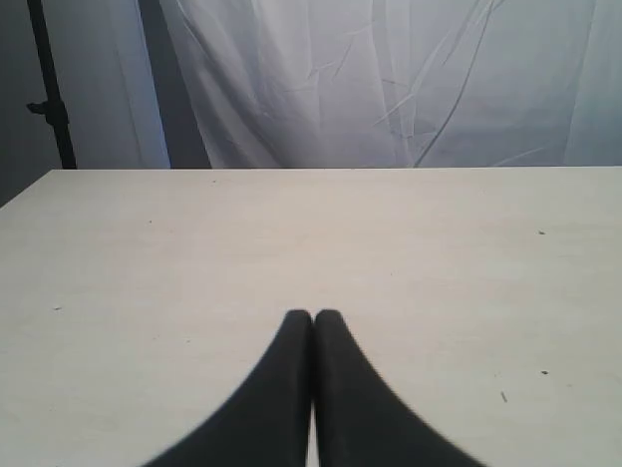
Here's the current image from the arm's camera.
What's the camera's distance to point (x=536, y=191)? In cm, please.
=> 59.8 centimetres
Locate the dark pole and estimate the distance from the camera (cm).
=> (x=47, y=86), 71.7 centimetres
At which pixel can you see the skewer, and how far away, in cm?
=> No skewer in view
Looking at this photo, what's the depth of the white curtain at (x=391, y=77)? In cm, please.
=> 74.8 centimetres
